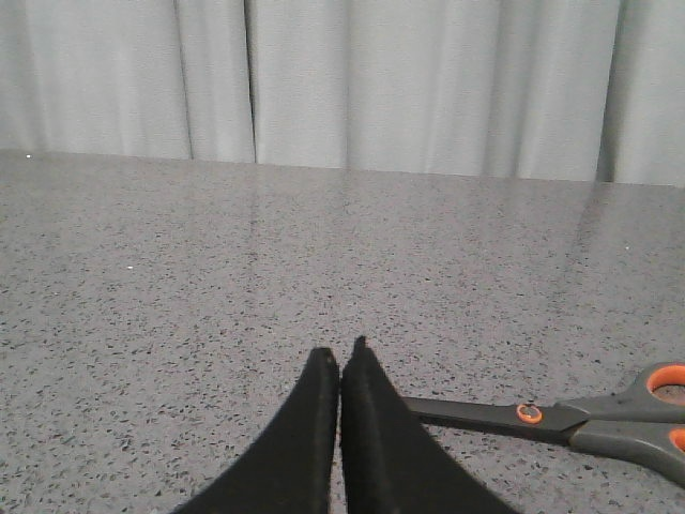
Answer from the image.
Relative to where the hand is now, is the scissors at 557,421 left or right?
Right

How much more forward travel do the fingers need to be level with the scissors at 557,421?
About 8.8 centimeters

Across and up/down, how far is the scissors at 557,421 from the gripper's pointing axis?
Right 9.3 centimeters / down 8.3 centimeters

